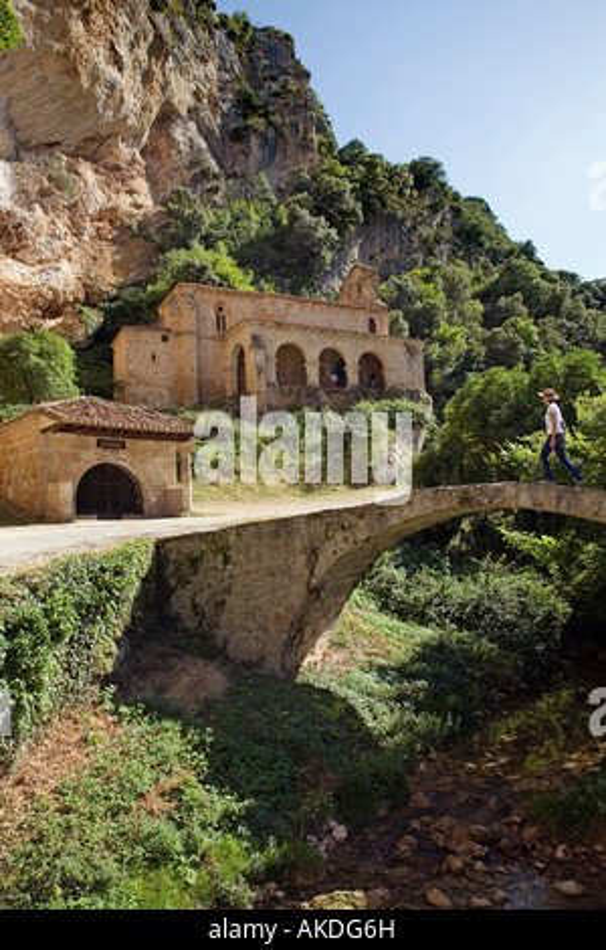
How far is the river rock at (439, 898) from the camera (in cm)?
609.2
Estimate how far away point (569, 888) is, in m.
6.238
